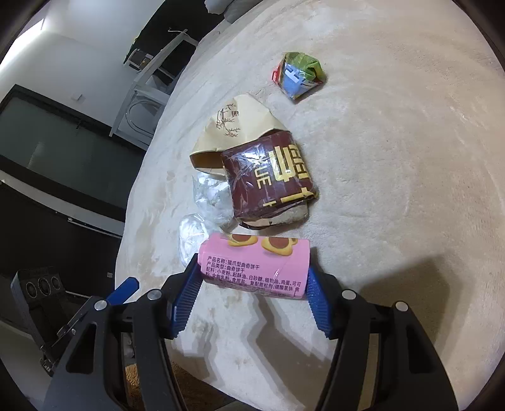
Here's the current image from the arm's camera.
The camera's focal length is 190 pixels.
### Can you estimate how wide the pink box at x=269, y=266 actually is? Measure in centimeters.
3.2 cm

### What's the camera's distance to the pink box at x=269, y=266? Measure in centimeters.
9.8 cm

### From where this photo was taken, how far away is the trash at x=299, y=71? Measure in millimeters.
140 mm

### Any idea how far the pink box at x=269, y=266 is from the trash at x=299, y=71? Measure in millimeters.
164 mm

